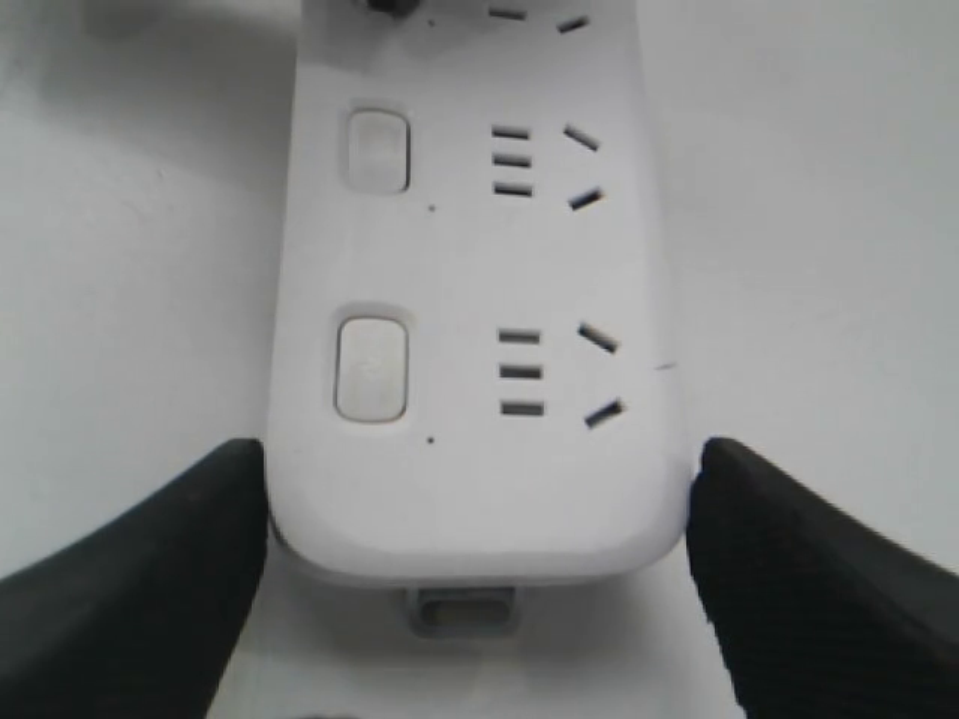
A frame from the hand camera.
Horizontal and vertical move so the jaws point at the power strip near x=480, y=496 in millimeters?
=> Left: 1 mm / up: 13 mm.
Depth to the power strip, please. In millimeters, please.
=> Roughly 104 mm.
